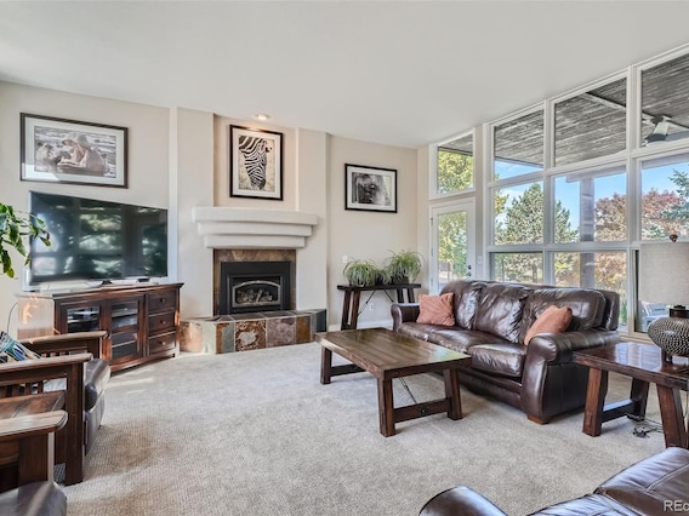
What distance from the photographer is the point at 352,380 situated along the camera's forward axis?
334 cm

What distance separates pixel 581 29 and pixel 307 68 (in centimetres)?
235

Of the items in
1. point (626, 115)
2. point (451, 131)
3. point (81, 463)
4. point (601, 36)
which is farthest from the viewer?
point (451, 131)

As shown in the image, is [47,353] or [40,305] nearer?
[47,353]

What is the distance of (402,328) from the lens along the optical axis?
3781 mm

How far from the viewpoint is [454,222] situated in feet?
18.9

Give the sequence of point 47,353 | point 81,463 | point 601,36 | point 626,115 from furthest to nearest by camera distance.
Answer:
1. point 626,115
2. point 601,36
3. point 47,353
4. point 81,463

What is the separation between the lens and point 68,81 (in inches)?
155

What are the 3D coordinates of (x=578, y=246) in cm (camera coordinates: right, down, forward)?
(259, -13, 406)

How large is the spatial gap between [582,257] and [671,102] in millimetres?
1634

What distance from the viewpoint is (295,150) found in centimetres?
543

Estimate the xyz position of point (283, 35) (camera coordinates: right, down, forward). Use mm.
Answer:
(-497, -1821, 3067)

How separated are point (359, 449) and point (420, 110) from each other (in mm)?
4015

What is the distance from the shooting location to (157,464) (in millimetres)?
2040

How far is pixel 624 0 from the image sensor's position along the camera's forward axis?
2.58 meters

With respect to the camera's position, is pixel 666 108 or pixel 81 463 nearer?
pixel 81 463

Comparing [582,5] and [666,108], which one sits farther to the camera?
[666,108]

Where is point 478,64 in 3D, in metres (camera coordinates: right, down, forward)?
(1.27, -1.83, 3.50)

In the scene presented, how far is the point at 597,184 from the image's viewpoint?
12.9 ft

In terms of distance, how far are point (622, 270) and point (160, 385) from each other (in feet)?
14.9

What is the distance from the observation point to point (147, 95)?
4272mm

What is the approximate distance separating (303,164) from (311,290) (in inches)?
72.3

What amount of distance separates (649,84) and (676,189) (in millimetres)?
1063
